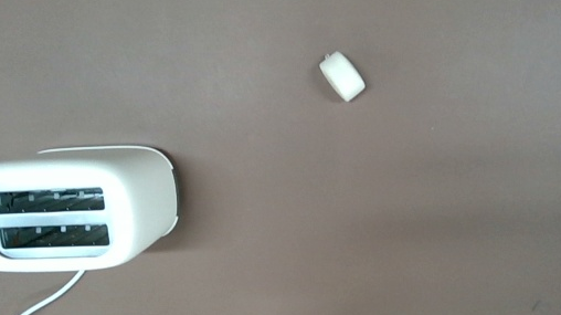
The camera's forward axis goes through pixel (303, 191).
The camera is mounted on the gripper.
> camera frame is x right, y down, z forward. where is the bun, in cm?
(5.1, -15.0, 55.4)
